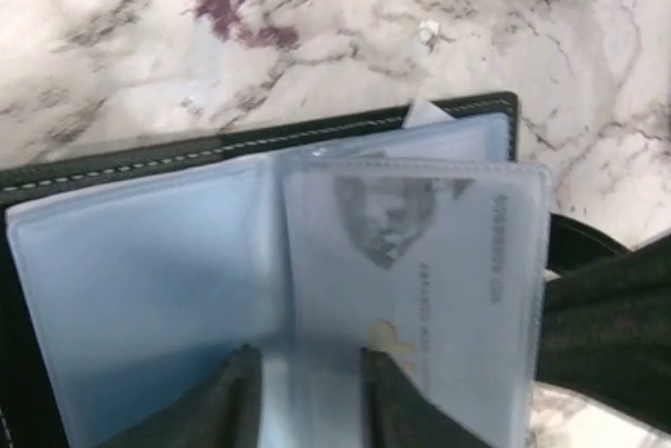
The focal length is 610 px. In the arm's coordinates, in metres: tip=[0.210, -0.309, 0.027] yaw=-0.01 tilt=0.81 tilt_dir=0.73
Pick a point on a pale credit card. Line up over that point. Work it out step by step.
Pale credit card: at (417, 257)
Going straight down, the gripper lands at: (308, 364)
Gap right in the image ≈ 0.014 m
Gap up in the image ≈ 0.030 m
Image right, in the arm's axes = (cos(yaw), sin(yaw)) = (cos(-0.01), sin(-0.01)) = (1.000, -0.010)
Image up, in the arm's axes = (-sin(yaw), cos(yaw)) = (0.010, 1.000)
Move = gap right × image right + gap up × image up = 0.014 × (1.000, -0.010) + 0.030 × (0.010, 1.000) = (0.014, 0.030) m
Target = tip + move = (0.210, -0.309) + (0.014, 0.030) = (0.224, -0.279) m
Distance to move = √(0.014² + 0.030²) = 0.033 m
Lined up to begin with (within 0.02 m)? 0.033 ≥ 0.02, so no
